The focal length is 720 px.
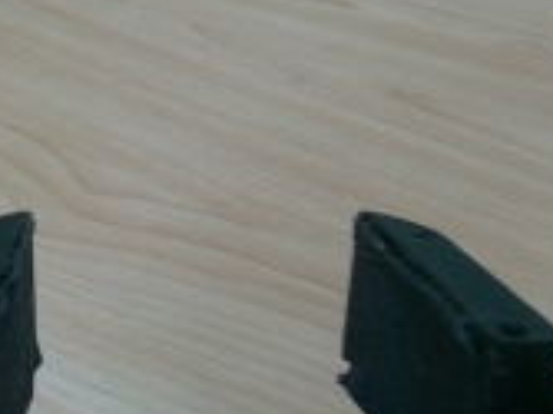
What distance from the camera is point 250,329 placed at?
21.1 cm

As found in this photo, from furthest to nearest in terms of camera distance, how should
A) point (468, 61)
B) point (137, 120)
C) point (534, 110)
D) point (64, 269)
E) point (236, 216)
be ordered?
point (468, 61), point (534, 110), point (137, 120), point (236, 216), point (64, 269)

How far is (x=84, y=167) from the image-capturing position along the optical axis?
25.2 cm

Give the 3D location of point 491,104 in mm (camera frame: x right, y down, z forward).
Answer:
(80, -39, 297)

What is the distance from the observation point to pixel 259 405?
194 mm

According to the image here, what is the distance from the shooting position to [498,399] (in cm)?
7.5

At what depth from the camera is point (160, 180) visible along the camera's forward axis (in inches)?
9.88

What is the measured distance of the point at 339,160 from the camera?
0.27m

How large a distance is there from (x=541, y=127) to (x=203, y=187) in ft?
0.42

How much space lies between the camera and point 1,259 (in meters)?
0.08

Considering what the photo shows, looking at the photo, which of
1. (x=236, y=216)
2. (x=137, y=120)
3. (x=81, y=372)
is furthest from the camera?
(x=137, y=120)

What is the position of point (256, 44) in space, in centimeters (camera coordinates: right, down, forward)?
(-1.0, -7.0, 31.5)

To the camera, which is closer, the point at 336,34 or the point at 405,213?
the point at 405,213

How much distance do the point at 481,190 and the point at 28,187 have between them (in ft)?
0.51

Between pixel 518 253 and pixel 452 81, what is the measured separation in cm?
9.0

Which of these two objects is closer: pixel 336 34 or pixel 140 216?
pixel 140 216

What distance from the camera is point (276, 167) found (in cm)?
26.1

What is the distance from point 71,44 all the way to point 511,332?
0.27 meters

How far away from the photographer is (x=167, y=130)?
269 millimetres

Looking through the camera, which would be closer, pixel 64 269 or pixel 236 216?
pixel 64 269

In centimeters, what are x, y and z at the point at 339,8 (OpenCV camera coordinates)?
(2.7, -9.0, 33.9)

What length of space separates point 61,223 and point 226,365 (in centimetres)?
7.6

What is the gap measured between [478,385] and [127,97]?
0.23 meters
